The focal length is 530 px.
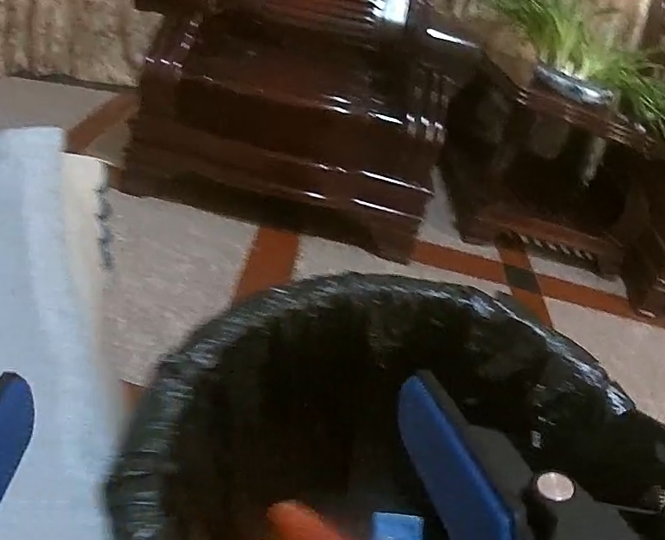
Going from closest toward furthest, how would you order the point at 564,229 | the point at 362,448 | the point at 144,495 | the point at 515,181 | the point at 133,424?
the point at 144,495, the point at 133,424, the point at 362,448, the point at 564,229, the point at 515,181

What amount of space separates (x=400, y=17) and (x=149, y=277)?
3.822 feet

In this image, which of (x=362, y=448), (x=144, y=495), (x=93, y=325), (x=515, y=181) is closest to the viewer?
(x=144, y=495)

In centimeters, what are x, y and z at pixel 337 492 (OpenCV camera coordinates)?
(1.2, 19.7, 44.5)

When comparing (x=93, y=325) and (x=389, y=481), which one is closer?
(x=93, y=325)

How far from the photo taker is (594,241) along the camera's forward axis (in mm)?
1599

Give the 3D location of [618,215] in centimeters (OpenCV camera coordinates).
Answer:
(100.1, -16.9, 162.8)

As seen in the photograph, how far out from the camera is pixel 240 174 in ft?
4.230

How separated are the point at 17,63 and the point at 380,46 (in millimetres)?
1573

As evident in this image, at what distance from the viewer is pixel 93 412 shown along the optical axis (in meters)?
0.249

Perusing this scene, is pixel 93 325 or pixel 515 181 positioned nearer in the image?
pixel 93 325

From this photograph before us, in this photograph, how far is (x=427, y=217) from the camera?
5.403ft

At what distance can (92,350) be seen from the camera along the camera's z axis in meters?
0.286

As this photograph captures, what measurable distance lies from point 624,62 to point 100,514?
175.6 centimetres

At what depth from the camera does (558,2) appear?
1356 millimetres

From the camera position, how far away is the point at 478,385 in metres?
0.390

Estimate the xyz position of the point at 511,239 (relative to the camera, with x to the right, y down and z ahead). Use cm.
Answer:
(59.5, -9.3, 167.6)

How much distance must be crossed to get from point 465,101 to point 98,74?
150.6 centimetres

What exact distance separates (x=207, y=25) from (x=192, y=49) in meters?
0.138

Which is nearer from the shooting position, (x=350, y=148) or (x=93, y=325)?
(x=93, y=325)

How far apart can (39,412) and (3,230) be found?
0.169m

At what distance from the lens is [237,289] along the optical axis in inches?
45.54

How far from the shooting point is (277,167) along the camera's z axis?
127.5cm
